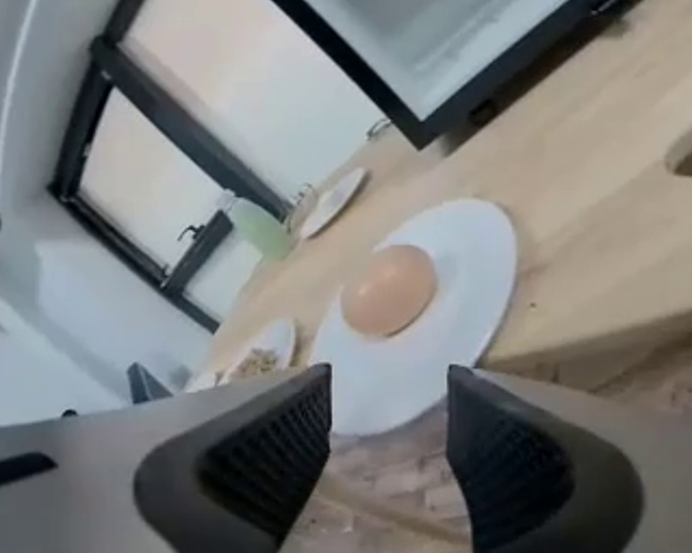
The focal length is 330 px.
which one is more distant the point at column 452, row 191 or the point at column 671, row 265 The point at column 452, row 191.
Find which of the point at column 313, row 285 and the point at column 610, row 285 lies farther from the camera. The point at column 313, row 285.
Depth to the point at column 612, row 317, please. Use inches. 3.5 in.
